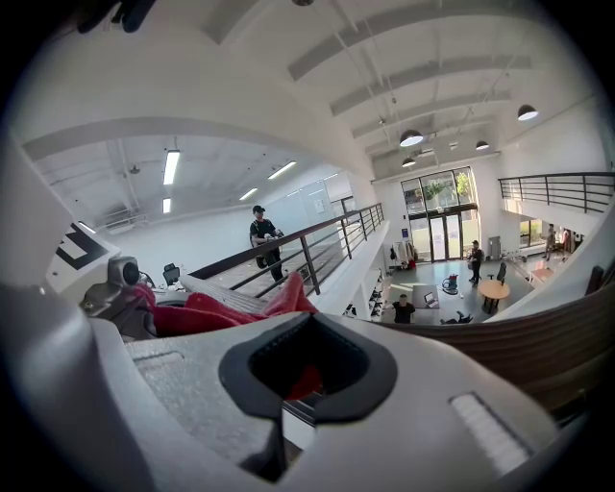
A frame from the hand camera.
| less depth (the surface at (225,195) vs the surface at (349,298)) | The surface at (349,298) |
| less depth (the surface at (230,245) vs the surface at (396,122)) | The surface at (396,122) |
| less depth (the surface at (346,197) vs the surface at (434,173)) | The surface at (434,173) |
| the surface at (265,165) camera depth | 15.5 feet |
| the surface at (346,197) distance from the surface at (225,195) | 19.4 feet |
